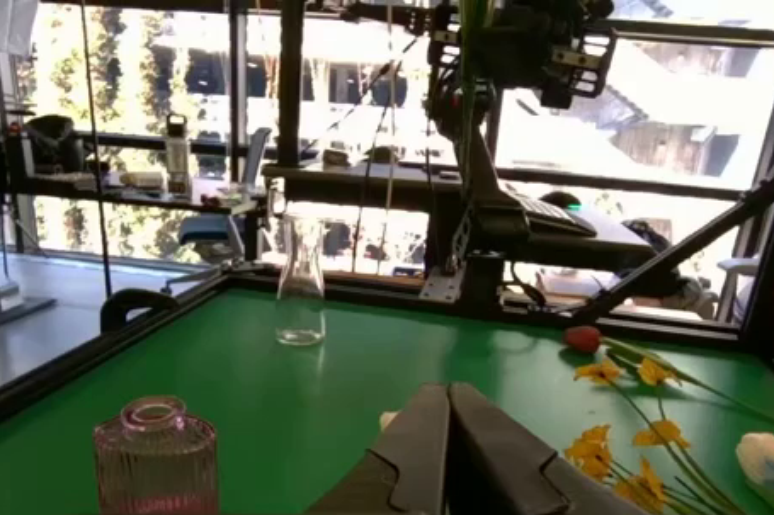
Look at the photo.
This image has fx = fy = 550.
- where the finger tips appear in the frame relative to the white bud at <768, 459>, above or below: above
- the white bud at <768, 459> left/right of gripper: right
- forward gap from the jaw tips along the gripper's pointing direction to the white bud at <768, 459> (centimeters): 26
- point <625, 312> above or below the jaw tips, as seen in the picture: above
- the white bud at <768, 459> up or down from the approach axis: down
